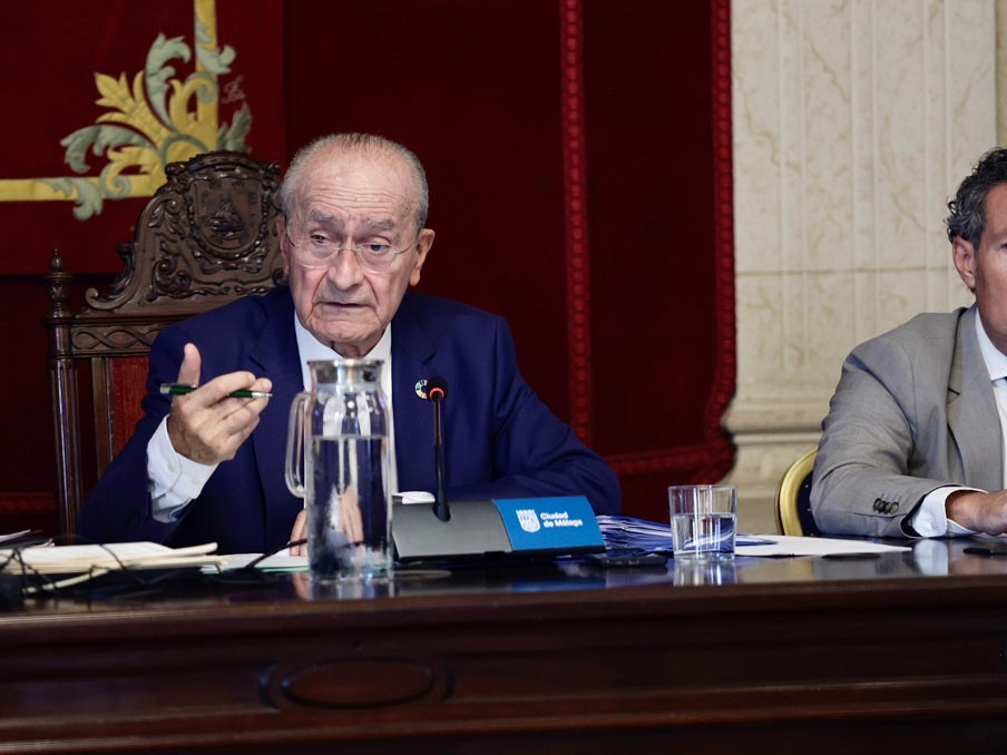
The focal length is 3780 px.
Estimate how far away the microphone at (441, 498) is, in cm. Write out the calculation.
Opposite edges: (434, 376), (445, 521)
True span across the line of sight: about 19.6 cm
Span in the image = sqrt((445 - 434)^2 + (521 - 376)^2) = 145 px
Depth = focal length * true span / span in the image = 3780 * 19.6 / 145 = 511.0 cm
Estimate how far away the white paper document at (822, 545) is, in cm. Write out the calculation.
Opposite edges: (734, 547), (910, 547)
True span across the line of sight: about 24.2 cm
Span in the image = 910 - 734 = 176 px
Depth = focal length * true span / span in the image = 3780 * 24.2 / 176 = 519.8 cm
